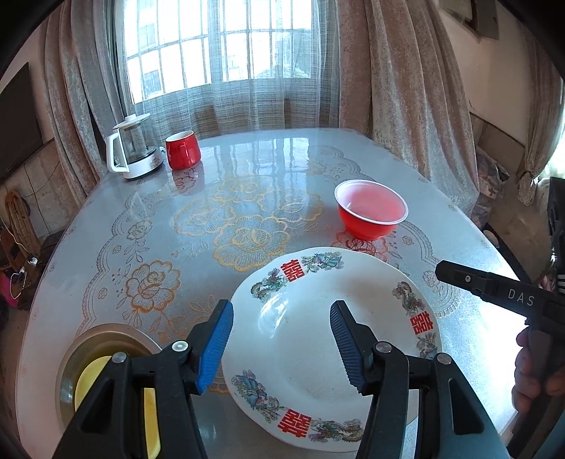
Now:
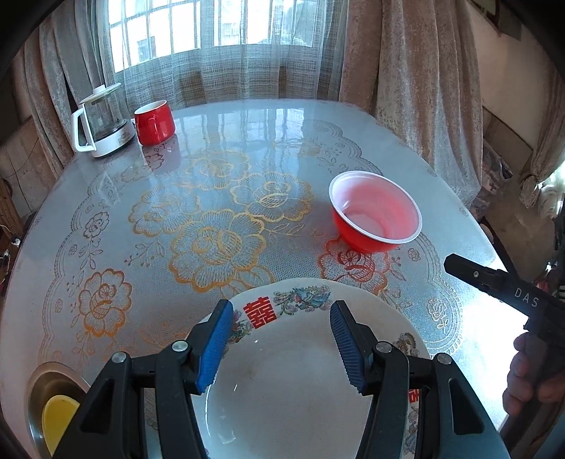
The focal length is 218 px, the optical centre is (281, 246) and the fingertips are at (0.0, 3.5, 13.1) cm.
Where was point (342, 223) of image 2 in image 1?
[346, 215]
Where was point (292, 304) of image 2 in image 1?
[315, 265]
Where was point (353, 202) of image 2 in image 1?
[355, 204]
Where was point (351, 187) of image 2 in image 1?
[352, 192]
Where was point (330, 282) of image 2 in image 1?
[341, 250]
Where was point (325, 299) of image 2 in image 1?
[338, 261]
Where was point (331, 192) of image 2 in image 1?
[336, 194]
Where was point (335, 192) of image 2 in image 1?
[339, 194]
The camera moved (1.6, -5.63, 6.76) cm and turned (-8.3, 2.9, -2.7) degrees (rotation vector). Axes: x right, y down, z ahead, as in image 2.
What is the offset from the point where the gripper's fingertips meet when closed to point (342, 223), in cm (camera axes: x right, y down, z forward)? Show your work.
Match in image 1: (346, 215)
Lens distortion: small
With the camera's turn undone = (346, 215) rotated by (8.3, -2.9, 2.7) degrees = (338, 185)
Shift in y = 185 − 223 = -38 px
Pixels from centre = 185 − 246 = -61 px
Depth = (focal length × move down − pixels from centre × move ahead) / shift = (218 × (-5.63) − (-61) × 6.76) / (-38) = (-1227.34 − (-412.36)) / (-38) = -814.98 / (-38) = 21.4 cm
Right of the camera ≈ 6.3 cm
Down from the camera ≈ -2.4 cm
From the fingertips = (right, down, depth) − fingertips = (6.3, -2.4, 21.4) − (0.0, 3.5, 13.1) = (6.3, -5.9, 8.3) cm
Is that point where the fingertips would close? no
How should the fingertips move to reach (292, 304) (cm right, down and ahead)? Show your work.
Match in image 1: (315, 265)
Lens distortion: small
With the camera's turn undone = (315, 265) rotated by (8.3, -2.9, 2.7) degrees = (304, 235)
Shift in y = 235 − 304 = -69 px
Pixels from centre = 235 − 246 = -11 px
Depth = (focal length × move down − pixels from centre × move ahead) / shift = (218 × (-5.63) − (-11) × 6.76) / (-69) = (-1227.34 − (-74.36)) / (-69) = -1152.98 / (-69) = 16.7 cm
Right of the camera = (x − centre x) × depth / focal length = (292 − 281) × 16.7 / 218 = 0.8 cm
Down from the camera = (y − centre y) × depth / focal length = (304 − 246) × 16.7 / 218 = 4.4 cm
From the fingertips = (right, down, depth) − fingertips = (0.8, 4.4, 16.7) − (0.0, 3.5, 13.1) = (0.8, 0.9, 3.6) cm
Is that point where the fingertips would close? no
